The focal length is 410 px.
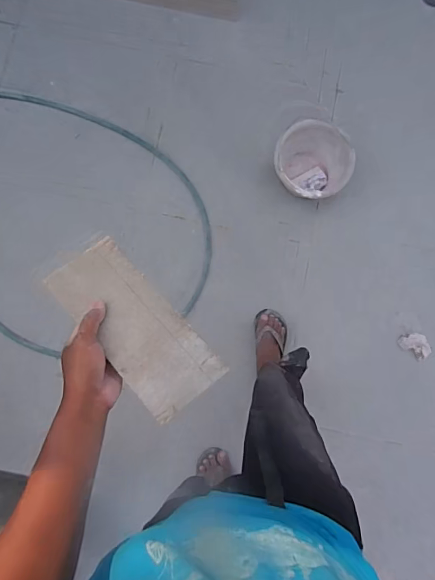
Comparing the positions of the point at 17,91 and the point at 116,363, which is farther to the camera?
the point at 17,91

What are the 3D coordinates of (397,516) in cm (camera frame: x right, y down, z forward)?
(56.7, 71.6, 129.9)

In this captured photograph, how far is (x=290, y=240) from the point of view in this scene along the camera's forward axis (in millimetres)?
1378

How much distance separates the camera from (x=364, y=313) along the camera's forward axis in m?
1.369

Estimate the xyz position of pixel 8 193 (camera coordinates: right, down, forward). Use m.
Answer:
(-0.679, -0.314, 1.334)

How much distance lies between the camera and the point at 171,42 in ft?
4.961

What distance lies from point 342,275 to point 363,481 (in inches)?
26.23

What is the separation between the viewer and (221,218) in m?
1.402

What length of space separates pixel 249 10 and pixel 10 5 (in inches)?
32.46

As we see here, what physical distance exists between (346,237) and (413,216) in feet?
0.831

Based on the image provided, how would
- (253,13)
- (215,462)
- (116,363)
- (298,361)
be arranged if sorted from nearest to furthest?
1. (116,363)
2. (298,361)
3. (215,462)
4. (253,13)

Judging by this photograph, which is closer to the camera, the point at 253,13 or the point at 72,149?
the point at 72,149

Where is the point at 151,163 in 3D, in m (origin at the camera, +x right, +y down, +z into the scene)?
(-0.218, -0.418, 1.358)

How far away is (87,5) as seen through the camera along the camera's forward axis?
144.0 cm

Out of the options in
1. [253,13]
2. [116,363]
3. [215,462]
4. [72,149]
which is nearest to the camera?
[116,363]

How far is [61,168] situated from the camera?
53.29 inches

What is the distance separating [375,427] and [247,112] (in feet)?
3.659

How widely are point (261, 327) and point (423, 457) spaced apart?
69.3cm

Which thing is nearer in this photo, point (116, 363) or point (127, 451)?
point (116, 363)

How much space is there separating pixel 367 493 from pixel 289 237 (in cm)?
86.7

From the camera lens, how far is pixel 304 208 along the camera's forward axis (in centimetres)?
138.8

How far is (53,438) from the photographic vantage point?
41.3 cm

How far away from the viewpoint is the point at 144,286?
51.0 cm
